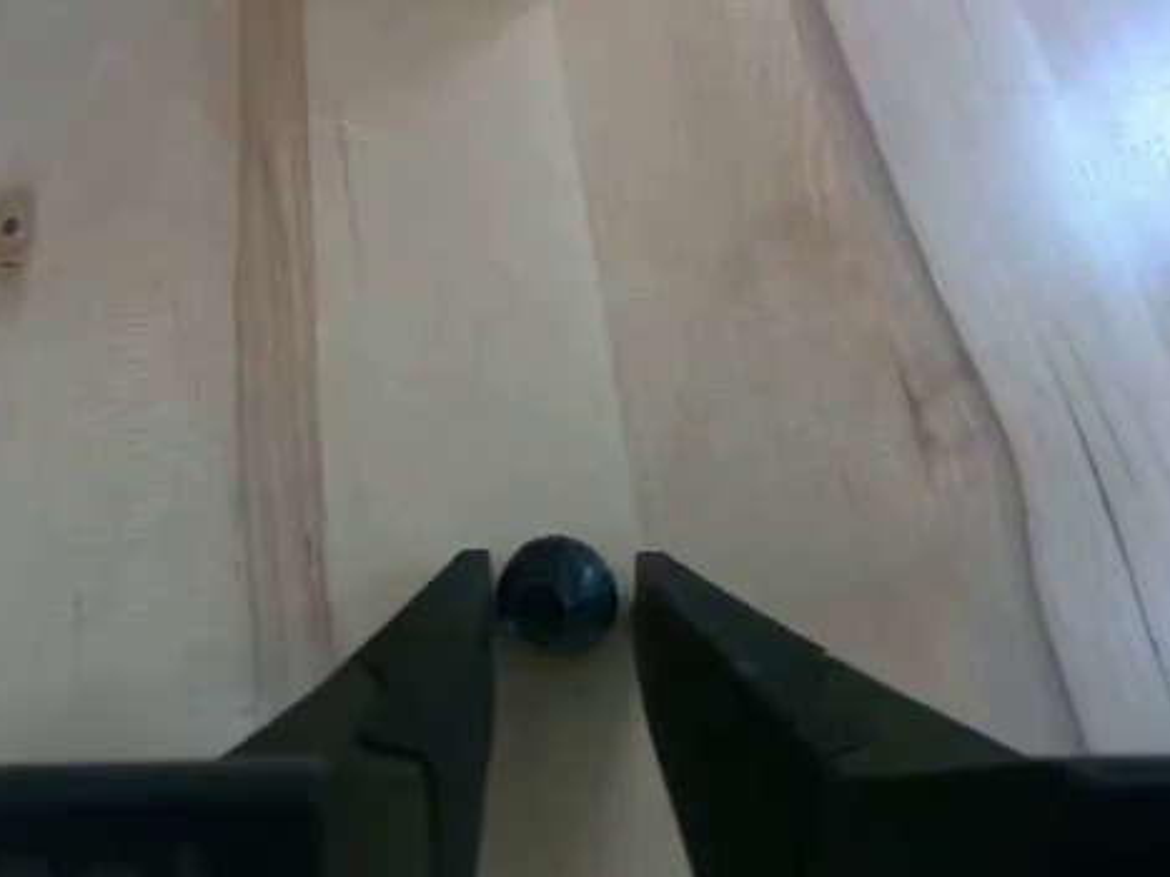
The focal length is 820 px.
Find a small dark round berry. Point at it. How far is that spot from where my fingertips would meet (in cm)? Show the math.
Where the fingertips would meet: at (582, 589), depth ≈ 10.9 cm
Small dark round berry: at (554, 585), depth ≈ 10.4 cm
Forward = object depth - fingertip depth = 10.4 - 10.9 = -0.5 cm
Right of the fingertips ≈ -0.4 cm
Down from the fingertips ≈ -0.1 cm
Distance = sqrt(forward^2 + right^2 + down^2) = sqrt((-0.5)^2 + (-0.4)^2 + (-0.1)^2) = 0.6 cm
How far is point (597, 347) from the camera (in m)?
0.13
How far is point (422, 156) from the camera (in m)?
0.14
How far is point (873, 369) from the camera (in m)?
0.13
